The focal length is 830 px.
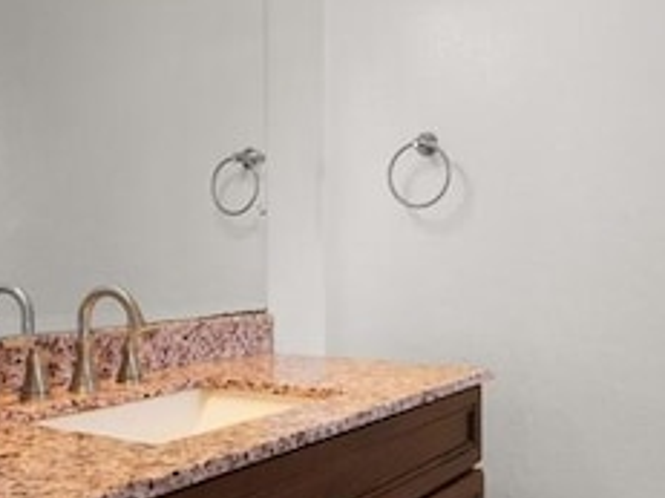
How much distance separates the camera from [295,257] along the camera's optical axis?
7.08ft

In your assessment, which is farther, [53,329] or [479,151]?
[479,151]

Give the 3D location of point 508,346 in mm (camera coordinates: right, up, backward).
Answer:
(425, -240, -2000)

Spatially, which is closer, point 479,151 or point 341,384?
point 341,384

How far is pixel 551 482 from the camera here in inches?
76.6

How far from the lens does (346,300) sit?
2223 mm

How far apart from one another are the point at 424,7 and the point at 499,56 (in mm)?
249

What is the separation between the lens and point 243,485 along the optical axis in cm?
102

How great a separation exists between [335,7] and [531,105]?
0.63 metres

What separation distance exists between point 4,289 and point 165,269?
1.39 ft

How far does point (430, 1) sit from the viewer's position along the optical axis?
211 cm

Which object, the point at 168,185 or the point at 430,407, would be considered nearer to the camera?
the point at 430,407

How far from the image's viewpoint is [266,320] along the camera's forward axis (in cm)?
204

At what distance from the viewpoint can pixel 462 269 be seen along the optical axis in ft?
6.75

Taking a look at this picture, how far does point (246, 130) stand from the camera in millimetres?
2036

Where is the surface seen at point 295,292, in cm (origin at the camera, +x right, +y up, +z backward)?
(-10, -12, -215)

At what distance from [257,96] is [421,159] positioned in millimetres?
443

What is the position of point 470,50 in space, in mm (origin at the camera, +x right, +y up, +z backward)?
(338, 484, -2049)

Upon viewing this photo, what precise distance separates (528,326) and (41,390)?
113cm

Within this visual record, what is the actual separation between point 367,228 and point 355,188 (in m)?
0.11

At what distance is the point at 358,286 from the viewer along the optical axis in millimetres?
2207
